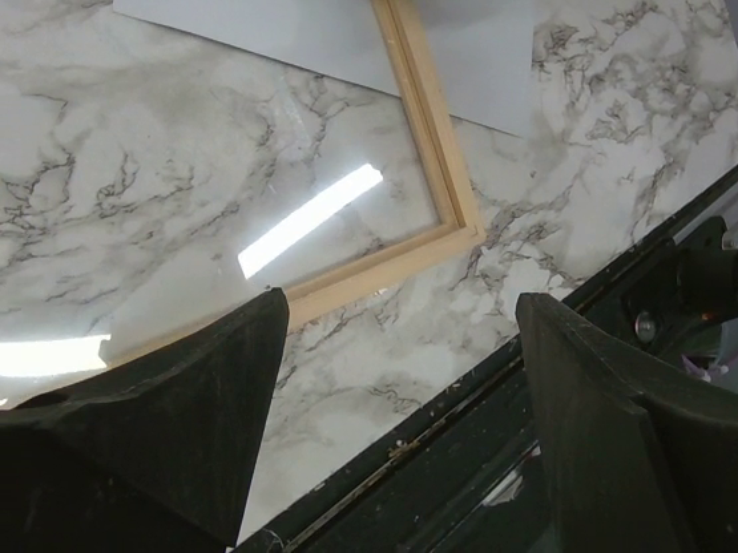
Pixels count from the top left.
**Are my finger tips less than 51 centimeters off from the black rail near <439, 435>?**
yes

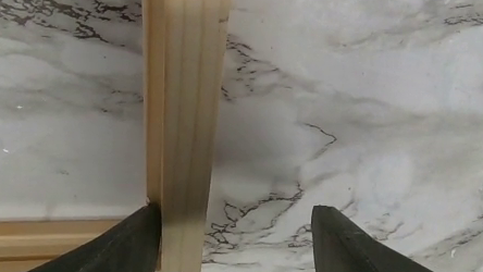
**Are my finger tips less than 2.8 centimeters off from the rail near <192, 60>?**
no

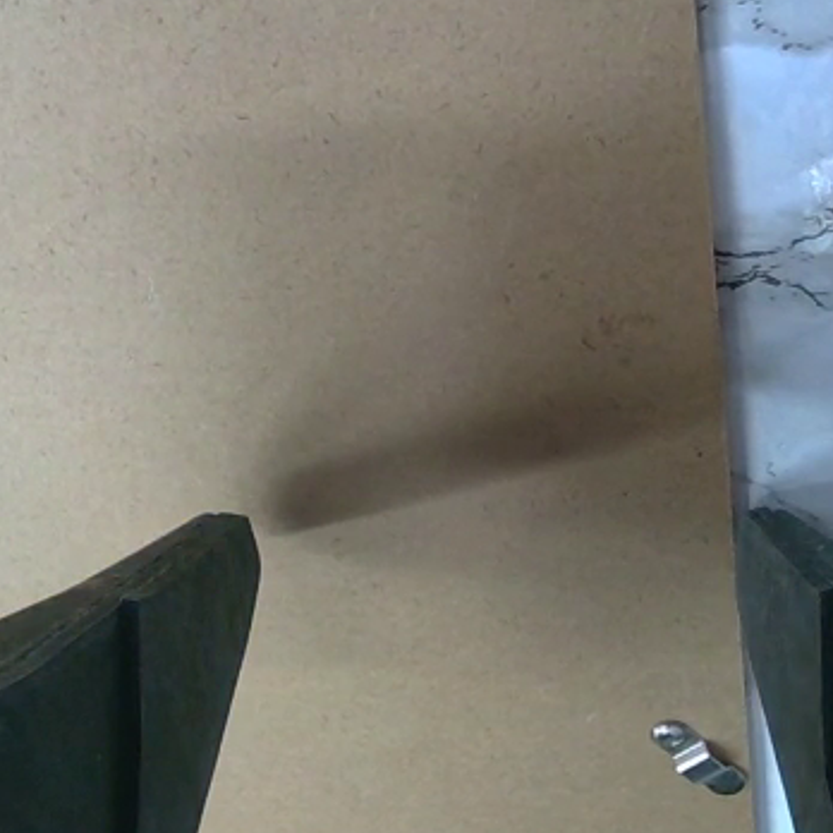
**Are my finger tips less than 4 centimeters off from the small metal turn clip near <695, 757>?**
no

